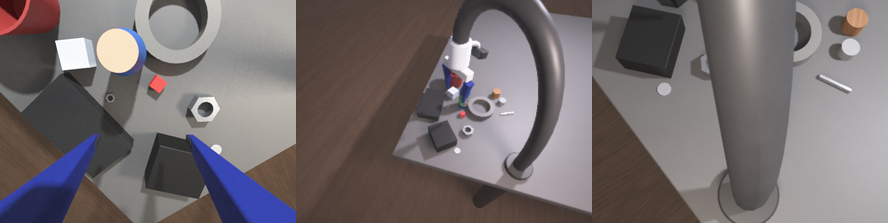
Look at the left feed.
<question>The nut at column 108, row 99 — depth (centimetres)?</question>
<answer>26 cm</answer>
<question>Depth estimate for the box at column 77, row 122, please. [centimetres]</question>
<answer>25 cm</answer>
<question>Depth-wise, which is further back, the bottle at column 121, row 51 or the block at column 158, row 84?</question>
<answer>the block</answer>
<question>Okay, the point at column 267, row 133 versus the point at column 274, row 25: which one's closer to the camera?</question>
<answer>the point at column 274, row 25</answer>
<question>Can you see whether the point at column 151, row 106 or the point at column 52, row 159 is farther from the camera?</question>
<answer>the point at column 52, row 159</answer>
